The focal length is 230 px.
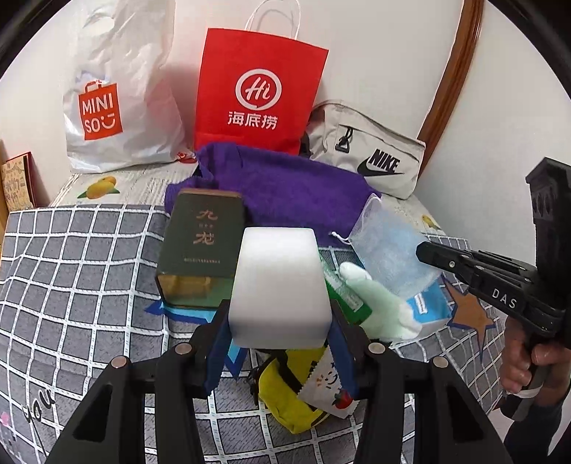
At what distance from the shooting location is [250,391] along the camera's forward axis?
0.510ft

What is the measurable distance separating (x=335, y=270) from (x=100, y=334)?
0.951 ft

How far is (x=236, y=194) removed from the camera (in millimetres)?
254

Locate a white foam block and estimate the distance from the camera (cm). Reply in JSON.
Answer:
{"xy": [279, 286], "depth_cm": 11.2}

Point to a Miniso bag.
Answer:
(114, 92)

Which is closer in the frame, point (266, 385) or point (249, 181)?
point (266, 385)

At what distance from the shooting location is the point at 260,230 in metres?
0.154

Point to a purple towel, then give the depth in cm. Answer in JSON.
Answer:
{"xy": [283, 187], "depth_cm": 40.1}

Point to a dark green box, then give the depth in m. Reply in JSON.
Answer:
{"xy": [202, 243], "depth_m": 0.189}

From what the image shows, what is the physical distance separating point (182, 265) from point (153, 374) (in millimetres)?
117

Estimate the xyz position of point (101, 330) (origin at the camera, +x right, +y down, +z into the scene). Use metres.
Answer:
(-0.177, 0.092, 0.147)

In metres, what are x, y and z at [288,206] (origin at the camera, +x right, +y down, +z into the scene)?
(0.006, -0.042, 0.362)

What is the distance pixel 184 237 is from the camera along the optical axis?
188 millimetres

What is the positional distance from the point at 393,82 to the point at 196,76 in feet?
1.769

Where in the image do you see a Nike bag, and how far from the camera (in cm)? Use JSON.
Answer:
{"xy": [367, 154], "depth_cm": 46.8}

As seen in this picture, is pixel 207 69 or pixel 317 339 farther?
pixel 207 69

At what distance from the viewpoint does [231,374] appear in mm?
164

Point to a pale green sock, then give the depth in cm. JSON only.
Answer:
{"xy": [382, 305], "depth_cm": 18.5}

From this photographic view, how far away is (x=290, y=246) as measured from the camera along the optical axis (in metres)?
0.140

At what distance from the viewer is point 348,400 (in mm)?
149

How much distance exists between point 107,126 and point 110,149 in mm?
47

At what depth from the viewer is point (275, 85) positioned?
0.357 meters

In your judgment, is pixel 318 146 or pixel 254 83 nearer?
pixel 254 83
